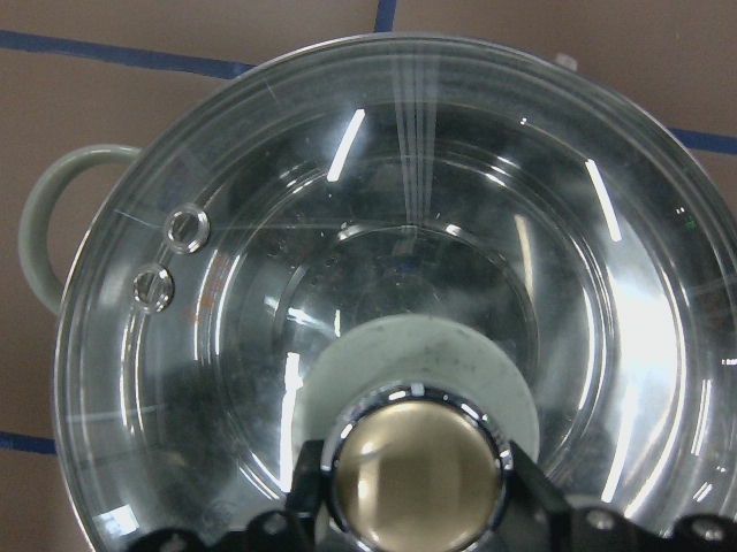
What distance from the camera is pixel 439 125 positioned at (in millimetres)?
187

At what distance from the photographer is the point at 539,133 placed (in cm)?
18.2

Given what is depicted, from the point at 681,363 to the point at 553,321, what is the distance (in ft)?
0.16

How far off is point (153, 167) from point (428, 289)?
0.12 metres

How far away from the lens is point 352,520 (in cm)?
12.5

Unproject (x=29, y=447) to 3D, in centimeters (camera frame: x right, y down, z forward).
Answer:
(-20.9, 10.6, 31.9)

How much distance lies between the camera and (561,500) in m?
0.12

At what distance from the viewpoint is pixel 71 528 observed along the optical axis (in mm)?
323

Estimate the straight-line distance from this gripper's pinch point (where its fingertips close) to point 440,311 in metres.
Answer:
0.09

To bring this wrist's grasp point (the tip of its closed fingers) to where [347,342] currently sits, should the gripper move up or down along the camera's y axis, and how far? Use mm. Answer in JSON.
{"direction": "up", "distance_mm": 40}

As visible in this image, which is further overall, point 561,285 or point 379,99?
point 561,285

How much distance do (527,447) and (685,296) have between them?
0.290 ft

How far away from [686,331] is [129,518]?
206mm

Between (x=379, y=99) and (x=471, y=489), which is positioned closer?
(x=471, y=489)

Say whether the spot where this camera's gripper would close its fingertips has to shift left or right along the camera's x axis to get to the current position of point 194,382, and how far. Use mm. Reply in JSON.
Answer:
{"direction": "left", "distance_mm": 79}

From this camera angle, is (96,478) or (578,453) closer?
(96,478)

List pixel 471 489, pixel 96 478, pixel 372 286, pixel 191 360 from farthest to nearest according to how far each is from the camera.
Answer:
1. pixel 372 286
2. pixel 191 360
3. pixel 96 478
4. pixel 471 489

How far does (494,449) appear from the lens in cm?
12.2

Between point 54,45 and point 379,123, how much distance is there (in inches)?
9.13

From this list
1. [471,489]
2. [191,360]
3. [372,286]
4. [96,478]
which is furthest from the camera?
[372,286]

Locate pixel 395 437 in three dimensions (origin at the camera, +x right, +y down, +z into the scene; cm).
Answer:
(0.5, 3.8, 12.3)

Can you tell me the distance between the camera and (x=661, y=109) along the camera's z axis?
0.30m

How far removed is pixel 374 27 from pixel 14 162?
0.22 metres

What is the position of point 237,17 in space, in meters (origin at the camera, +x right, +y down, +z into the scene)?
(-0.078, -0.144, 0.300)

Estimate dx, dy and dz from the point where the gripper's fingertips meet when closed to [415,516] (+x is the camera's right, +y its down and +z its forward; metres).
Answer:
(-0.002, -0.004, -0.037)

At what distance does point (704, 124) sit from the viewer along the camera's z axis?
0.30 metres

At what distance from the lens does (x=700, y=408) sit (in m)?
0.19
